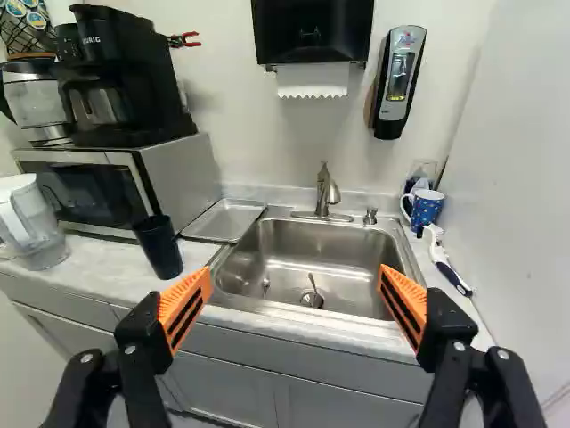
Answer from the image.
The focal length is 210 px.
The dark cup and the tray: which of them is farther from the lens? the tray
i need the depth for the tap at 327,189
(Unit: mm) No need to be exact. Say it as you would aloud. six hundred fifty-four millimetres
